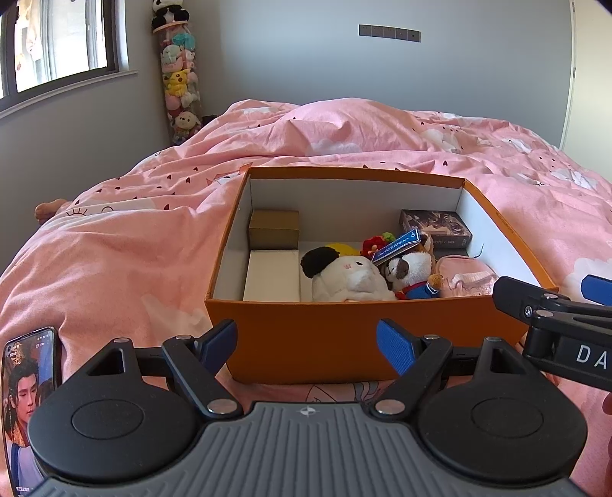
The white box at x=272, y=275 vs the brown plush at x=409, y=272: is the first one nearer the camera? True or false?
False
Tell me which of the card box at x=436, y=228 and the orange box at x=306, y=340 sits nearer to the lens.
The orange box
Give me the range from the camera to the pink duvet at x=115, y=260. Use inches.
9.4 inches
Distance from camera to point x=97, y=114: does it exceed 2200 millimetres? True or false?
False
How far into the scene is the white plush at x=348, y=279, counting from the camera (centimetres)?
24.9 centimetres
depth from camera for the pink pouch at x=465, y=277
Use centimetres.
26.3 centimetres
